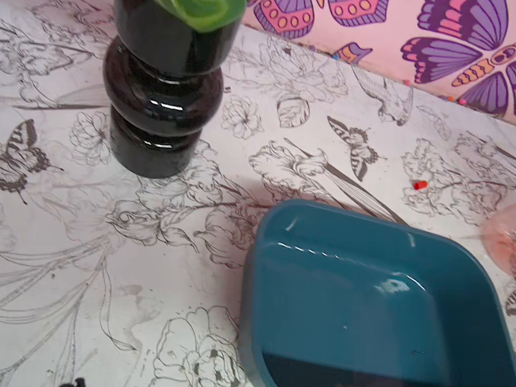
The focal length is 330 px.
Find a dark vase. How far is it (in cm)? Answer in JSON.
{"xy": [161, 67], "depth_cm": 23.3}
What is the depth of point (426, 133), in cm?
50.2
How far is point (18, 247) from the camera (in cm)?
29.0
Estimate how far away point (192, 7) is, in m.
0.148
